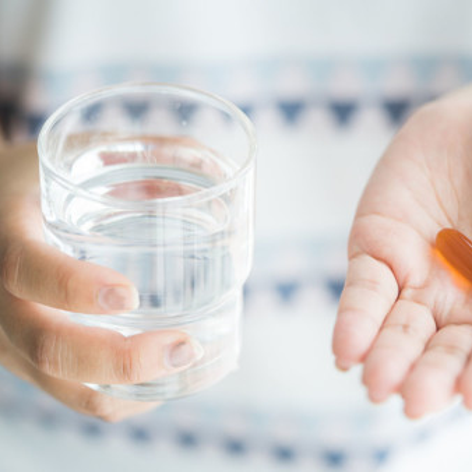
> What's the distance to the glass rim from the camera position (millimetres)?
432
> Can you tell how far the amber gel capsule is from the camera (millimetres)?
411
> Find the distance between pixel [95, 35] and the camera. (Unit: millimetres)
531
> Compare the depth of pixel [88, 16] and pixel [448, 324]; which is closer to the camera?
pixel [448, 324]
